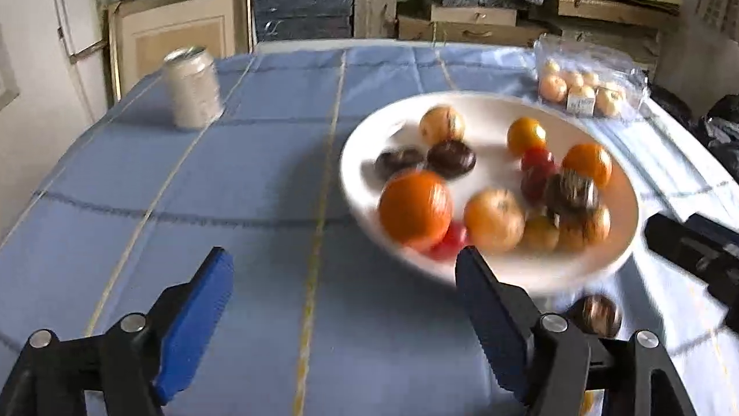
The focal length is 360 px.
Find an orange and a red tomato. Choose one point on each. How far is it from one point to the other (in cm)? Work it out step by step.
Orange: at (416, 203), depth ~ 19.7 cm
Red tomato: at (454, 240), depth ~ 21.5 cm
Gap across the image ~ 4.0 cm
Depth gap = 21.5 - 19.7 = 1.8 cm
Distance = sqrt(gap across the image**2 + depth gap**2) = sqrt(4.0**2 + 1.8**2) = 4.4 cm
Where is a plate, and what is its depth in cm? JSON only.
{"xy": [489, 115], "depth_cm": 36.3}
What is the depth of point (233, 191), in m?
0.309
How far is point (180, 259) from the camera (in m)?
0.245
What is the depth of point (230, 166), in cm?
34.2
